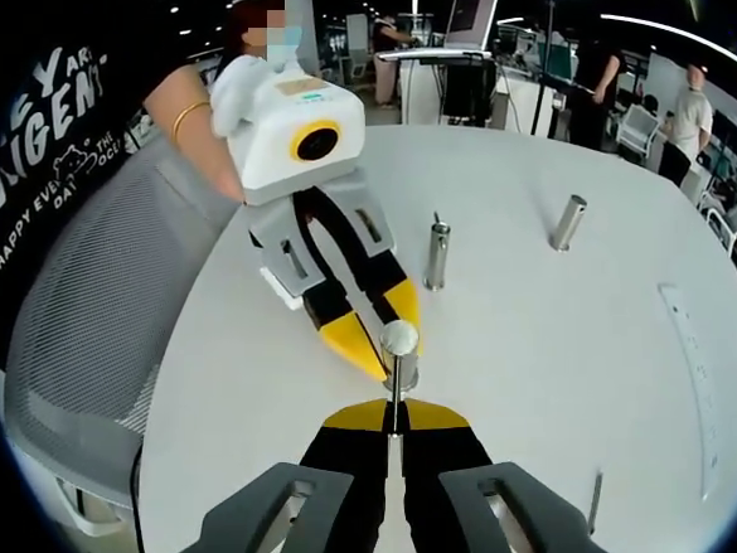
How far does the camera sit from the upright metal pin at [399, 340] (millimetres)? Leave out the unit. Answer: 127
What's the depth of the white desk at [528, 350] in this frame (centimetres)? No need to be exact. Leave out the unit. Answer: 18
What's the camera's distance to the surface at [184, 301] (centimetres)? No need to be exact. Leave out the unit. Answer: 29
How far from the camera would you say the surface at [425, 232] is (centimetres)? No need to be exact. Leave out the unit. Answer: 27
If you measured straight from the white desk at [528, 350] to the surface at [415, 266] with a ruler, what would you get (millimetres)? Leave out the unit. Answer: 125
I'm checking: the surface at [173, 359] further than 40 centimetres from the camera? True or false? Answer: False.
